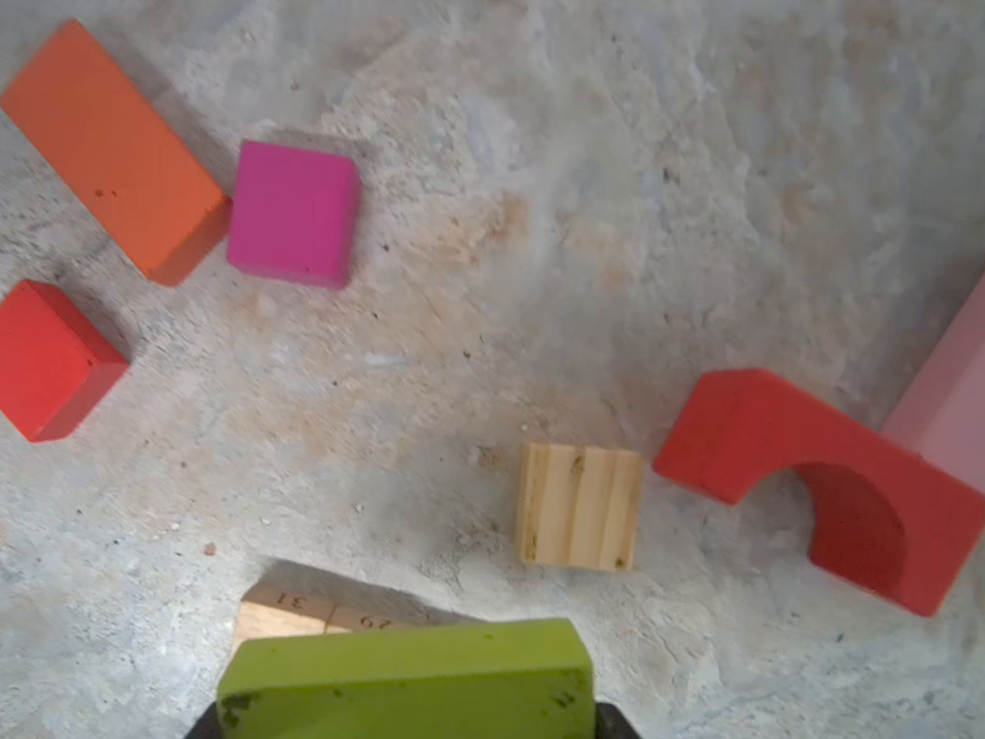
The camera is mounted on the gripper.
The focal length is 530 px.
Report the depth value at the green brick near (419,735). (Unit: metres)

0.09

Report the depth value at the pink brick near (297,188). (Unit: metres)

0.14

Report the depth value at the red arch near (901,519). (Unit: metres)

0.12

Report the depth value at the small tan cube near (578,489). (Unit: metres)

0.14

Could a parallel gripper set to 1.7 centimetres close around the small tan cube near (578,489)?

No

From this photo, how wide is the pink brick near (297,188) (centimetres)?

3

